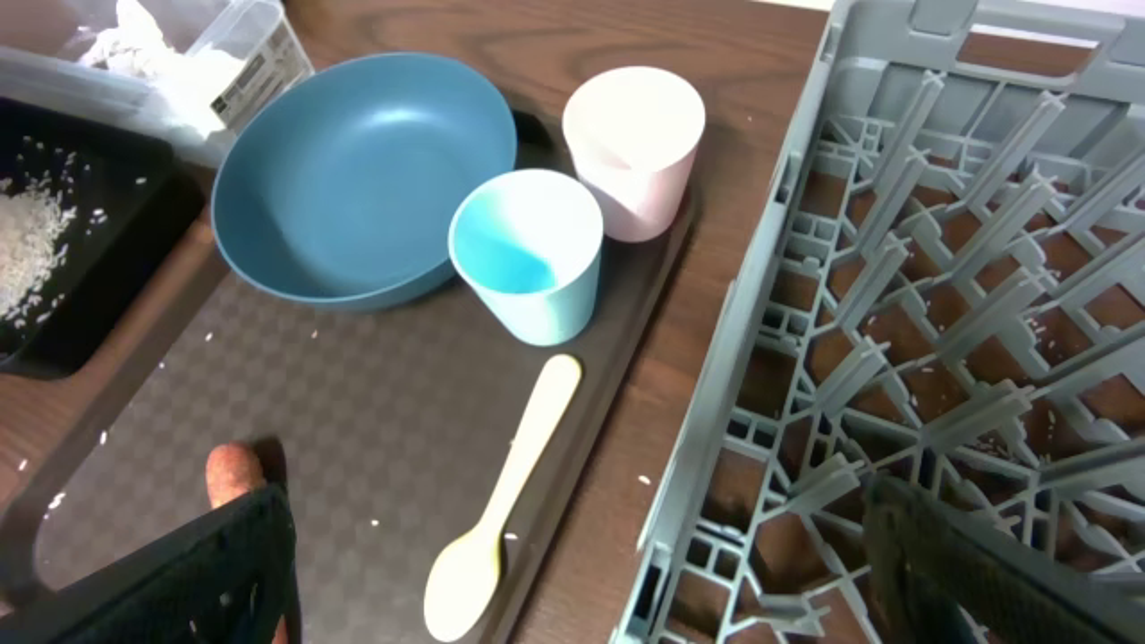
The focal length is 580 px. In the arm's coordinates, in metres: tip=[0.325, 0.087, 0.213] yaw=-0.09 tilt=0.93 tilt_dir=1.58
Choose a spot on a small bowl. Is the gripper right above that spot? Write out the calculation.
Small bowl: at (360, 160)
Spot straight below the gripper: (623, 597)
Gap right in the picture ≈ -0.182 m
Gap up in the picture ≈ 0.290 m
Picture right, in the arm's axes = (cos(yaw), sin(yaw)) = (cos(-0.09), sin(-0.09)) = (0.996, -0.090)
Picture up, in the arm's axes = (-sin(yaw), cos(yaw)) = (0.090, 0.996)
Move = gap right × picture right + gap up × picture up = -0.182 × (0.996, -0.090) + 0.290 × (0.090, 0.996) = (-0.155, 0.305) m
Target = tip + move = (0.325, 0.087) + (-0.155, 0.305) = (0.170, 0.392) m
Length of the move = √((-0.155)² + 0.305²) = 0.342 m
Lined up (within 0.02 m)? 0.342 ≥ 0.02, so no
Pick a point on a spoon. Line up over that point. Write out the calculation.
Spoon: at (467, 566)
Spot straight below the gripper: (623, 597)
Gap right in the picture ≈ -0.078 m
Gap up in the picture ≈ 0.014 m
Picture right, in the arm's axes = (cos(yaw), sin(yaw)) = (cos(-0.09), sin(-0.09)) = (0.996, -0.090)
Picture up, in the arm's axes = (-sin(yaw), cos(yaw)) = (0.090, 0.996)
Move = gap right × picture right + gap up × picture up = -0.078 × (0.996, -0.090) + 0.014 × (0.090, 0.996) = (-0.076, 0.021) m
Target = tip + move = (0.325, 0.087) + (-0.076, 0.021) = (0.249, 0.108) m
Length of the move = √((-0.076)² + 0.021²) = 0.079 m
Lined up before moving (within 0.02 m)? 0.079 ≥ 0.02, so no
